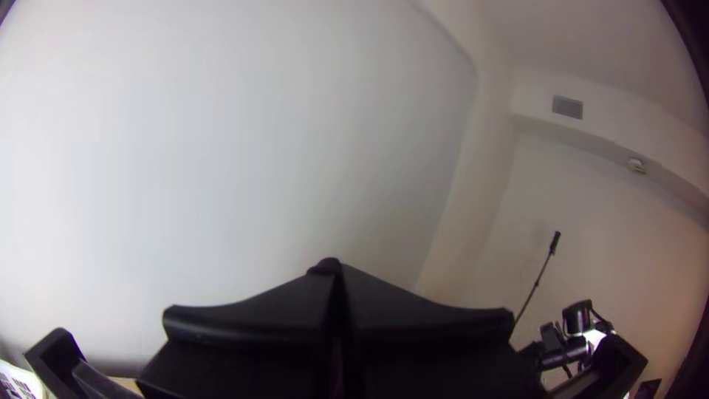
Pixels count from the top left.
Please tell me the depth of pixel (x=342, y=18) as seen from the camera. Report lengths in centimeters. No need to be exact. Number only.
56
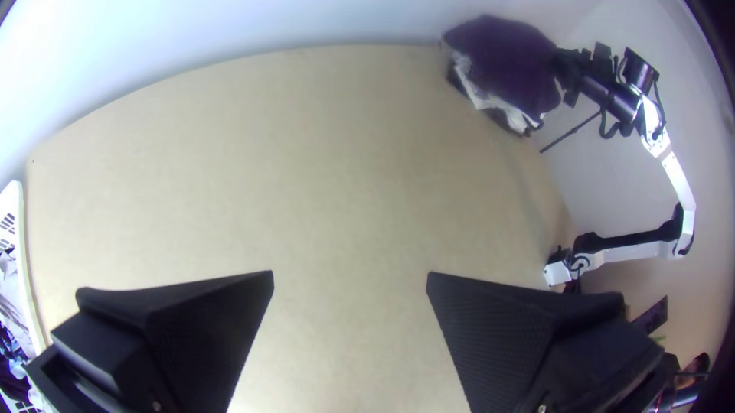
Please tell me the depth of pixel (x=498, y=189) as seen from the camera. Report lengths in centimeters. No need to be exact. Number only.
50
